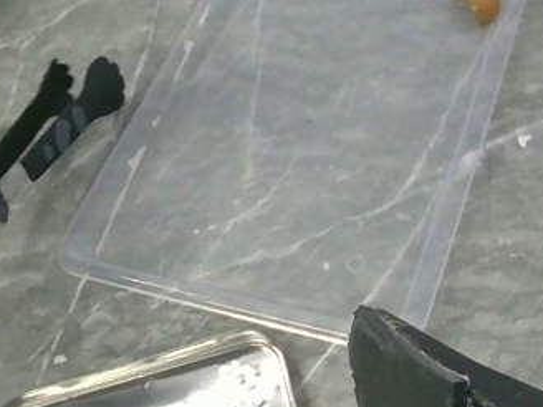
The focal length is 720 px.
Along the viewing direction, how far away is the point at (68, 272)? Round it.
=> Roughly 49 cm.
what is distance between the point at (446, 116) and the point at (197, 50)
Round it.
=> They're about 21 cm apart.
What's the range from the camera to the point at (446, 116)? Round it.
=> Looks like 48 cm.
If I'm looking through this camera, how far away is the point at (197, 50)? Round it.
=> I'd estimate 59 cm.
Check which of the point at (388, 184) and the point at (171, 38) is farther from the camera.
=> The point at (171, 38) sits farther back.
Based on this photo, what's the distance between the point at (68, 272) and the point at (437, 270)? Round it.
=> The distance is about 24 cm.
